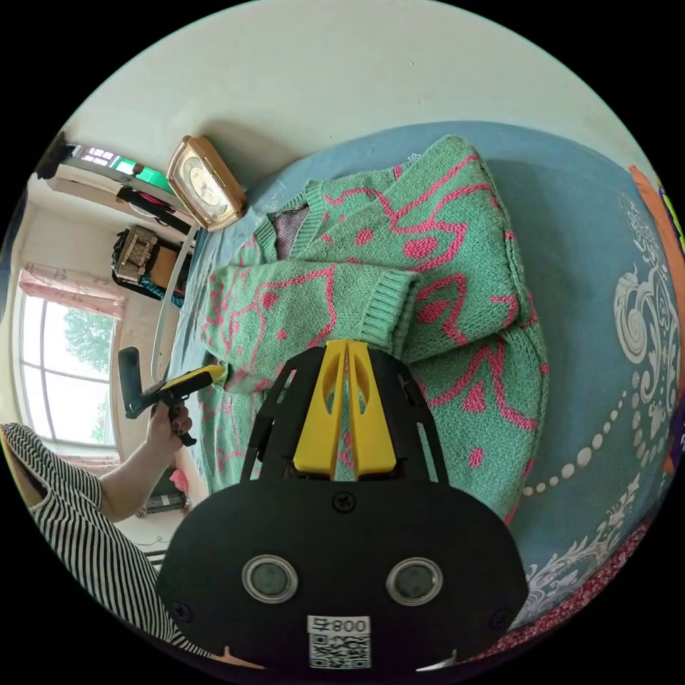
Operator: what depth is the spot at <362, 306> at
Robot: 21.1 cm
Operator: How far is the spot at <284, 330> from where the picture was taken?
Robot: 26.2 cm
Operator: If you stretched a string from the spot at <203, 269> straight to the spot at <275, 240>, how long would it be?
Robot: 57.9 cm
Operator: Report the depth difference of the spot at <203, 269> with respect to the spot at <275, 240>.
Robot: 31.9 cm
Operator: Say whether the spot at <524, 379> sits closer to the lens than the spot at <310, 292> does.
Robot: yep
Operator: What distance is the spot at <409, 350> from the camera at?
Robot: 19.0 cm
